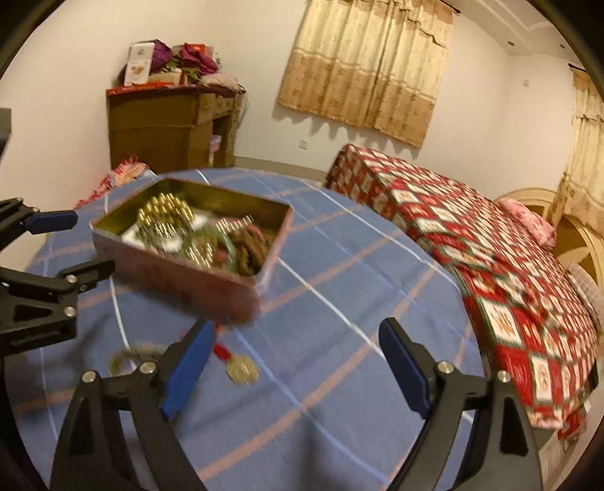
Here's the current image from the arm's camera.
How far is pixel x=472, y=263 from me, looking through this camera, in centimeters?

37.1

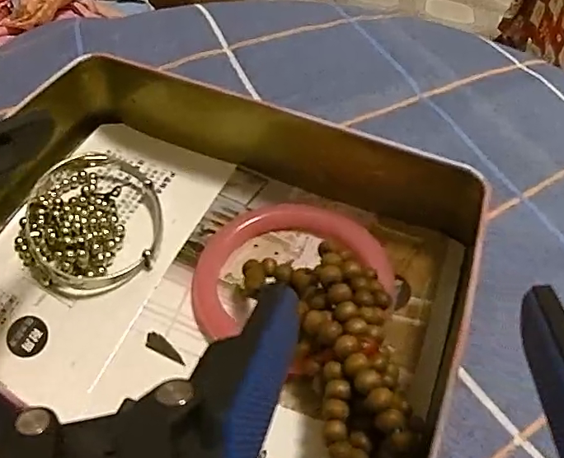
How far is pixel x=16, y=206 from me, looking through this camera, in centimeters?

22.3

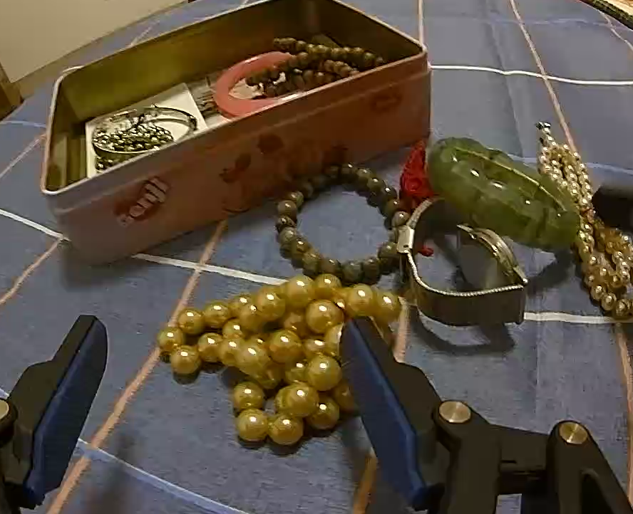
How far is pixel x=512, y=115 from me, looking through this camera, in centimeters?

23.7

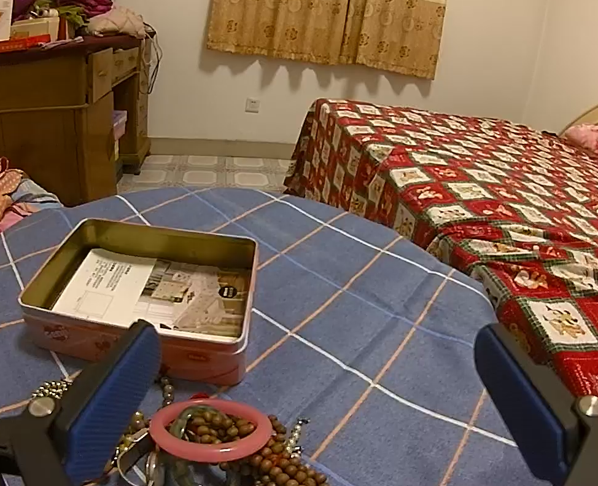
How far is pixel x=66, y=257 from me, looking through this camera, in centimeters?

34.2

